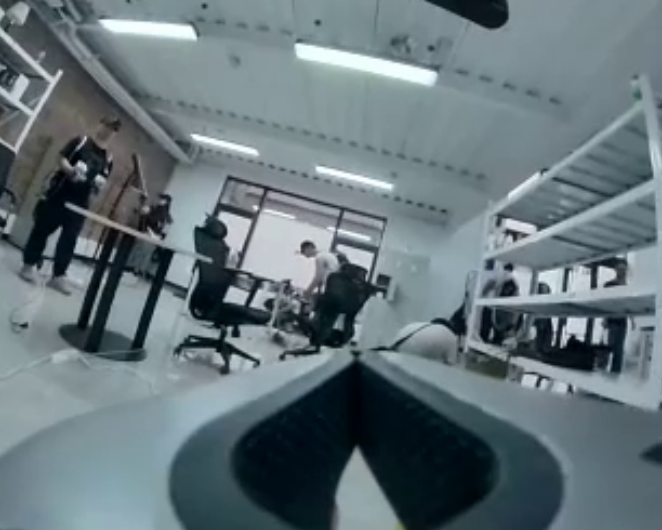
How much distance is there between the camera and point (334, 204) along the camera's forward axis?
511.7 centimetres

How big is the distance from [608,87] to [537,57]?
2.395 ft

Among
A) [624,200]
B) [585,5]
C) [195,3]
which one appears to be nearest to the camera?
[624,200]

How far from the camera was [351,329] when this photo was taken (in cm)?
316.1

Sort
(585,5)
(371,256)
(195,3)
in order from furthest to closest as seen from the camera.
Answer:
(371,256), (195,3), (585,5)

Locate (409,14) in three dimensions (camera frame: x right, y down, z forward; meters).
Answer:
(0.573, -1.838, 1.900)

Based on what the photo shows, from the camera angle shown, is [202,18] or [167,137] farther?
[167,137]

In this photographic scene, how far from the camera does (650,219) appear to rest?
1188 mm

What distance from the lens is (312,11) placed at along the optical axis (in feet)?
6.955

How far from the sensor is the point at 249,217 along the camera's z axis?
16.952ft

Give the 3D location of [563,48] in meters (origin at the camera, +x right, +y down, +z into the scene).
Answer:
(1.743, -1.539, 1.717)

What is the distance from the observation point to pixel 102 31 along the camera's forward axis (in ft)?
9.444

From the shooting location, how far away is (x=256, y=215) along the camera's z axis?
17.007ft

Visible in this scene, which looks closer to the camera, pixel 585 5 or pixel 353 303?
pixel 585 5

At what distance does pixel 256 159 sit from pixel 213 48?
2.151 metres

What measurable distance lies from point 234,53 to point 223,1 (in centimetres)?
71.5

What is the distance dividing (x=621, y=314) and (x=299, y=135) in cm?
417.6

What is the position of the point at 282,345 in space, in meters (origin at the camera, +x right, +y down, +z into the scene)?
(-0.585, 0.972, 3.994)

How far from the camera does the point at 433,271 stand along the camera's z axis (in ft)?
16.986

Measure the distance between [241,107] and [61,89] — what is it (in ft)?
7.823

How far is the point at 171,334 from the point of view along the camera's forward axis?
2.753m

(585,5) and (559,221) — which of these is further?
(559,221)

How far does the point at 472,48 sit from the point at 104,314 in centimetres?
310.9
